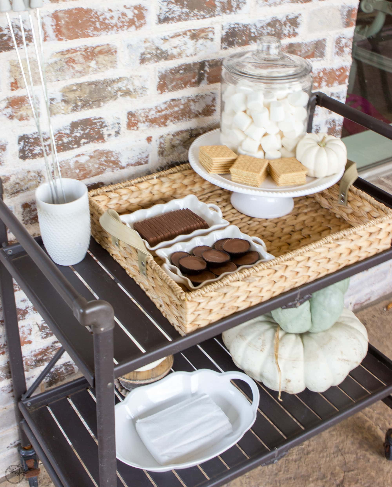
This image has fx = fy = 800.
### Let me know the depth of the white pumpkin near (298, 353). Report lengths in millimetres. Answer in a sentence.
In camera coordinates, the white pumpkin near (298, 353) has a depth of 1585 millimetres.

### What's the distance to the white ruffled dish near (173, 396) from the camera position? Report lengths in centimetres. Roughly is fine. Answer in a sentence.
Looking through the camera, the white ruffled dish near (173, 396) is about 159 centimetres away.

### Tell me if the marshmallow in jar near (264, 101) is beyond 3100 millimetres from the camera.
No

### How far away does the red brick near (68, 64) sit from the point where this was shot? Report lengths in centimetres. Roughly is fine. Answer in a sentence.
From the viewpoint of this photo, the red brick near (68, 64) is 133 centimetres away.

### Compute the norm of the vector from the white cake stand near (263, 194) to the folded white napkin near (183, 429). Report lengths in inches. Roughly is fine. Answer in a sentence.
Measured point to point, the white cake stand near (263, 194) and the folded white napkin near (183, 429) are 19 inches apart.

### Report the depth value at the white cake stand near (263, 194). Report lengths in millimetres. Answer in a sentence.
From where the picture was taken, the white cake stand near (263, 194) is about 1362 millimetres away.

